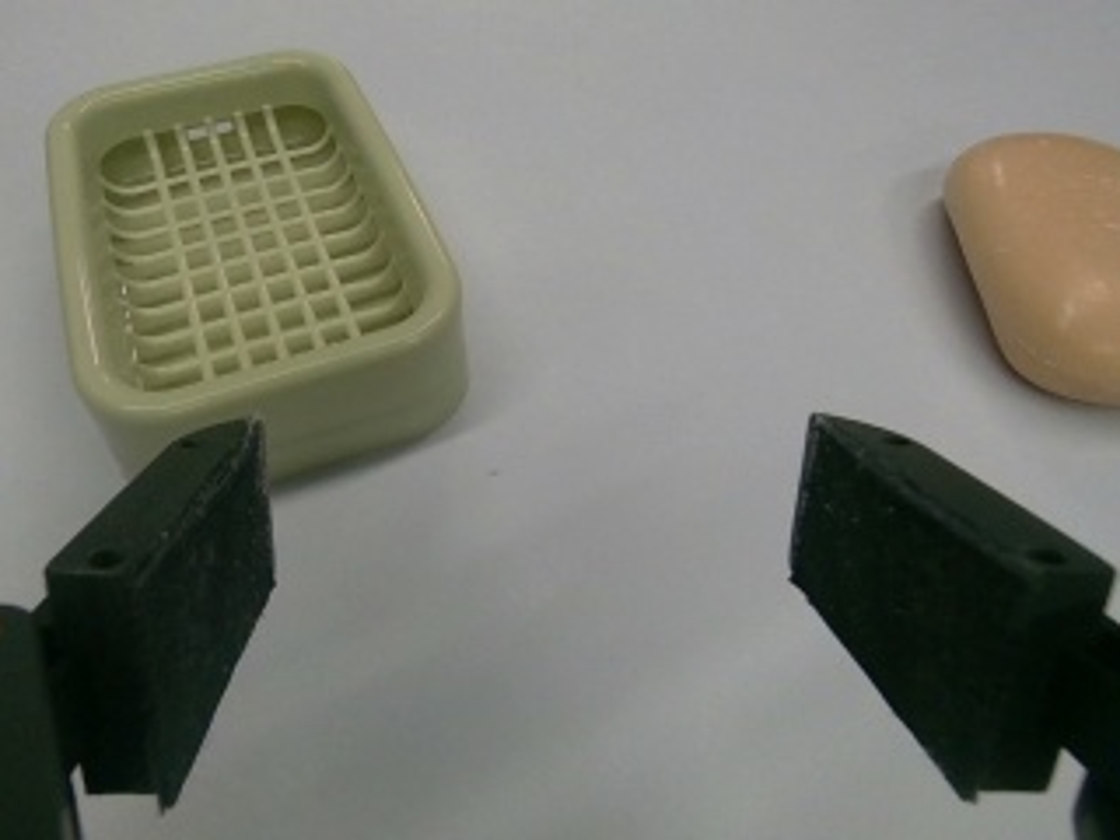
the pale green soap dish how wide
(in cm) 8.4 cm or so.
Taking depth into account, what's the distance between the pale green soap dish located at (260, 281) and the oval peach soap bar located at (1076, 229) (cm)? That's roughly 20.4 cm.
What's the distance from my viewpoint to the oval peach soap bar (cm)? About 18.9 cm.
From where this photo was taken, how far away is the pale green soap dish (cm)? I'd estimate 18.9 cm.
